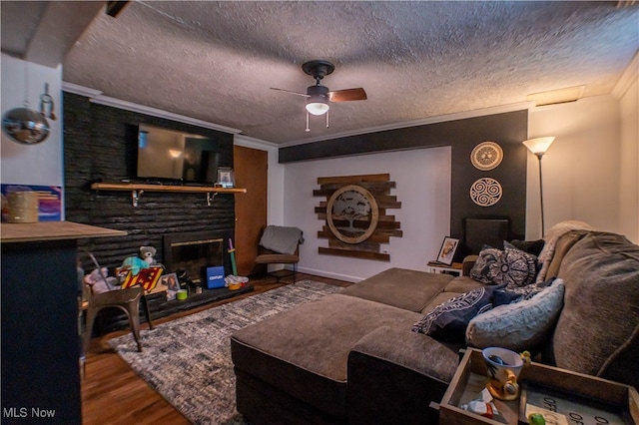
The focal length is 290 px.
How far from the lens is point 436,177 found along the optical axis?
395cm

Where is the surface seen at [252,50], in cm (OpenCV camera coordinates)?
(-48, -115, 206)

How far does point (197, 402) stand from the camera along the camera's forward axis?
6.02ft

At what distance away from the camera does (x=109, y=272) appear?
10.4 ft

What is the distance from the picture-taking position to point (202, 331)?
2818 mm

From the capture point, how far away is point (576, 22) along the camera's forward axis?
1.75 m

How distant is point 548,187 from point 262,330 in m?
3.30

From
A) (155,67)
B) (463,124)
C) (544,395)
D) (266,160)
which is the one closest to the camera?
(544,395)

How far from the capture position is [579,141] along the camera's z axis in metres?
2.96

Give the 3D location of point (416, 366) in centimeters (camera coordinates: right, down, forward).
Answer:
(37, 59, 111)

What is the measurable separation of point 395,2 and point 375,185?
2.99 m

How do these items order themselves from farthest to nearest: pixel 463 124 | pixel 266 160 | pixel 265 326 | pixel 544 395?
pixel 266 160
pixel 463 124
pixel 265 326
pixel 544 395

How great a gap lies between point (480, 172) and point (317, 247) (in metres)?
2.82

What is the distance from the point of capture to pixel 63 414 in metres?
1.21

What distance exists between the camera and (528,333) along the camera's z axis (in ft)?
3.66

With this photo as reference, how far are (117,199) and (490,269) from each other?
3.88 metres

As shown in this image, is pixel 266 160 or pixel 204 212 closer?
pixel 204 212

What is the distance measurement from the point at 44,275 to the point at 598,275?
2.14 metres

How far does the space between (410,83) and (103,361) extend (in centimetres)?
352

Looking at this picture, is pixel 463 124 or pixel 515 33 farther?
pixel 463 124

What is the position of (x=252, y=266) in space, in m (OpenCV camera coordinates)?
(-1.16, 0.93, 4.97)

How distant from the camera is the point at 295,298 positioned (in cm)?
383
